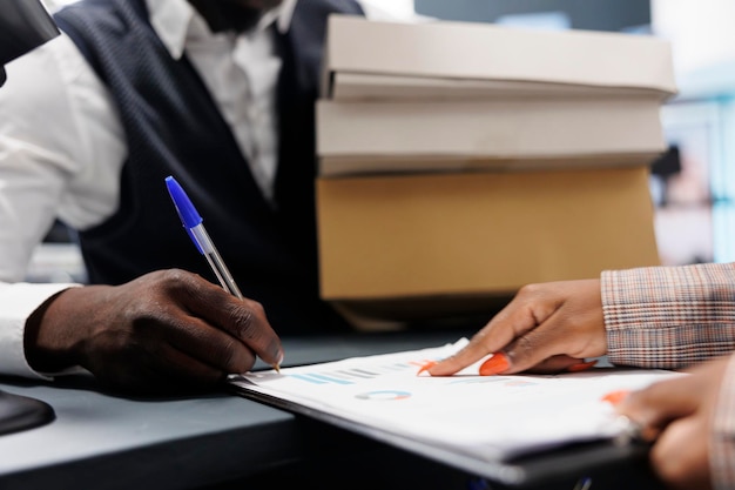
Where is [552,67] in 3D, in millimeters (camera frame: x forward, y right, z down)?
(726, 206, -197)

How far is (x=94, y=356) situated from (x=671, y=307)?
0.40 metres

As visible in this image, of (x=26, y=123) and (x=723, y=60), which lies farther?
(x=723, y=60)

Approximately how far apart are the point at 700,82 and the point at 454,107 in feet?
6.54

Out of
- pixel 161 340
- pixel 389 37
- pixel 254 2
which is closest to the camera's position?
pixel 161 340

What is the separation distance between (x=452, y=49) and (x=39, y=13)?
434 mm

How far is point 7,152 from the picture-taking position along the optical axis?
0.68m

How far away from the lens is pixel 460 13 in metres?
1.56

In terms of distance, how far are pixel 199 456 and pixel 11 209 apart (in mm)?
487

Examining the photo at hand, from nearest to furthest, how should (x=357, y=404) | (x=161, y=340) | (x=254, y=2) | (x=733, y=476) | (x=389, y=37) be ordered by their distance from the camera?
(x=733, y=476), (x=357, y=404), (x=161, y=340), (x=389, y=37), (x=254, y=2)

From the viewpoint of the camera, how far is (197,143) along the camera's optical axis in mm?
822

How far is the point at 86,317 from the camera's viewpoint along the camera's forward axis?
45 centimetres

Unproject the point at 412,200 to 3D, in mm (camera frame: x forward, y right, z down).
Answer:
(758, 52, -52)

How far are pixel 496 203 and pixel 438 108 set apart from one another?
0.13 meters

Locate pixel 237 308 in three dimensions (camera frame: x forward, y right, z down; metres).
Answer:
(0.42, -0.08, 0.04)

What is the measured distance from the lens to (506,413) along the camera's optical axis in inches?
11.4

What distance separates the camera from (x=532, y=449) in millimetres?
233

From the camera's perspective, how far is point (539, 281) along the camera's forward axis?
2.51 feet

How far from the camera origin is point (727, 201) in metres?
2.32

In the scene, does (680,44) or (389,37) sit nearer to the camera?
(389,37)

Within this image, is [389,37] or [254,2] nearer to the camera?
[389,37]

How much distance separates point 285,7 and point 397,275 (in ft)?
1.34

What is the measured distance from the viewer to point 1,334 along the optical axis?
475 mm
